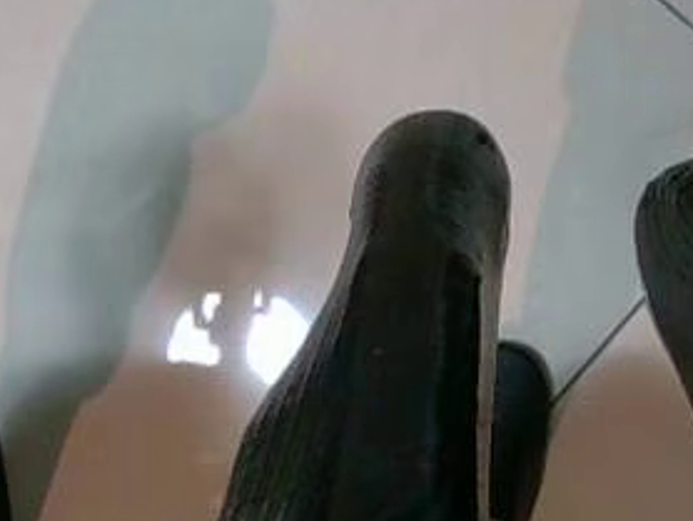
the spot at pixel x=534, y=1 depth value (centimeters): 65.2
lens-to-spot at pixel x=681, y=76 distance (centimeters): 63.6
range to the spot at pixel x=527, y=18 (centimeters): 65.3
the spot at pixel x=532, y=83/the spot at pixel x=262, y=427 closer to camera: spot at pixel x=262, y=427
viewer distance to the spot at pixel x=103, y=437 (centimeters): 68.0
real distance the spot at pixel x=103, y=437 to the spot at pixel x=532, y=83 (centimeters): 35.2
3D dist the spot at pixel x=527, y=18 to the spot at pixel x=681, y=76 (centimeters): 11.0
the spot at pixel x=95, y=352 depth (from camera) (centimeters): 68.4
